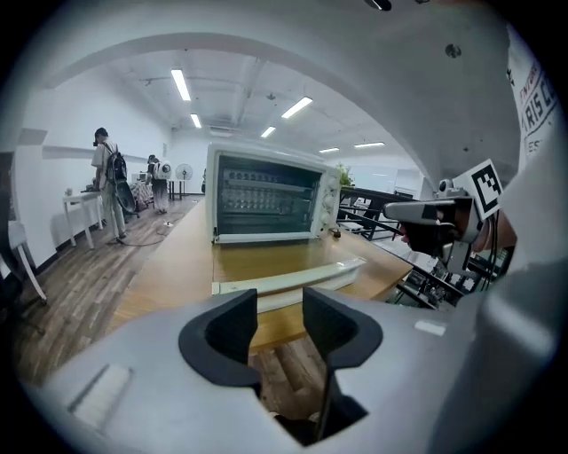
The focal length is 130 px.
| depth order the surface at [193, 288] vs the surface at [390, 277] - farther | The surface at [390, 277] |
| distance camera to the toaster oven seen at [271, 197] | 15.8 inches |
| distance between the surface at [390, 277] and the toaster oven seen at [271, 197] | 17.1 inches |
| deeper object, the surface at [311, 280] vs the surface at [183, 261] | The surface at [183, 261] |
